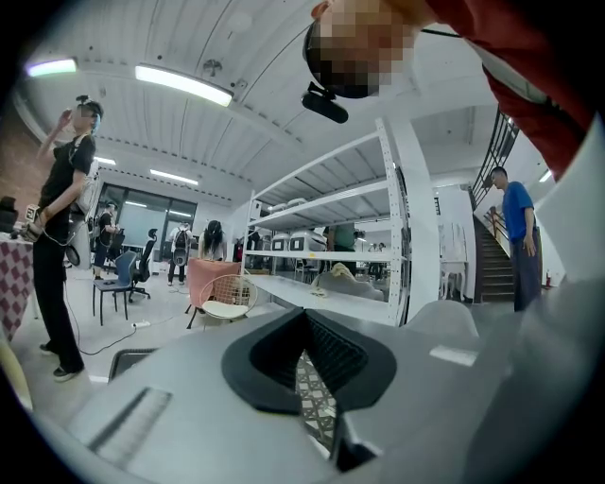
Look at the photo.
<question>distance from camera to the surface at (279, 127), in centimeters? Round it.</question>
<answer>It's 183 cm away.</answer>
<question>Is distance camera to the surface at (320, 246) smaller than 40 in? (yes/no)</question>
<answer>no</answer>
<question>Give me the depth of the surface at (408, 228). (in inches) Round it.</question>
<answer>Its depth is about 42 in.</answer>
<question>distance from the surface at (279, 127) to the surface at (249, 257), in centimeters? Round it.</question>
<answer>Straight line: 463 cm.</answer>
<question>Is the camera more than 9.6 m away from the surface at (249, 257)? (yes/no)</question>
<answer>no</answer>
